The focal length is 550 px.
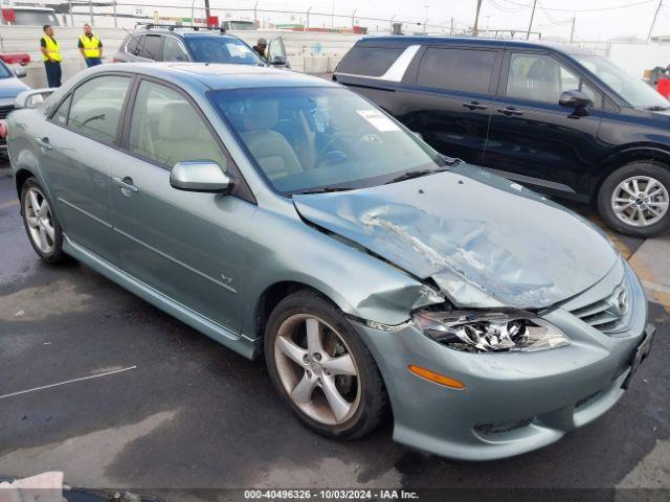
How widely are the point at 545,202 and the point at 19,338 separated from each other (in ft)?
10.9

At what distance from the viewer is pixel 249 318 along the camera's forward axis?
9.12 ft

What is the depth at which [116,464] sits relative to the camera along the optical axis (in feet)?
8.01

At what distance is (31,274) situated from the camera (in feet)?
14.3

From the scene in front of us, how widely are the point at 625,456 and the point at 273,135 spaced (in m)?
2.37

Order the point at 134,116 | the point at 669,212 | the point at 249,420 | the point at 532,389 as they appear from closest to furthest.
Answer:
the point at 532,389 → the point at 249,420 → the point at 134,116 → the point at 669,212

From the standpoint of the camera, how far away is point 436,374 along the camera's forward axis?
2.11 metres

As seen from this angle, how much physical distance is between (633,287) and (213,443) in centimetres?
222

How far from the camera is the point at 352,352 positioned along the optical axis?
2.34 m

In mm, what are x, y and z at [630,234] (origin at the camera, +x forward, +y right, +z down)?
(5605, 2997, -164)

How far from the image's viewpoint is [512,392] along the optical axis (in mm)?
2088

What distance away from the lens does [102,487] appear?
7.59 ft

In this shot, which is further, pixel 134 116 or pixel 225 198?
pixel 134 116

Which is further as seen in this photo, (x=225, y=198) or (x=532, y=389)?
(x=225, y=198)

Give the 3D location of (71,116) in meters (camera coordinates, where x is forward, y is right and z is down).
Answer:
(3.92, -1.87, -0.95)

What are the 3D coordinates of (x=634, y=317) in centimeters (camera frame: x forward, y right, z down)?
(255, 138, 31)

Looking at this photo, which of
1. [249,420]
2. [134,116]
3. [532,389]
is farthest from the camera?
[134,116]

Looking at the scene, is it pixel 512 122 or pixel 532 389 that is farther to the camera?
pixel 512 122

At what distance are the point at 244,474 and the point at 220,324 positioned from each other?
0.84 metres

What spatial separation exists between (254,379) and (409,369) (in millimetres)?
1204

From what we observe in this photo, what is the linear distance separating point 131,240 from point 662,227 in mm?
4936

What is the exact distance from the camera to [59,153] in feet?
12.6

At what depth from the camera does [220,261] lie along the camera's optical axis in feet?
9.26
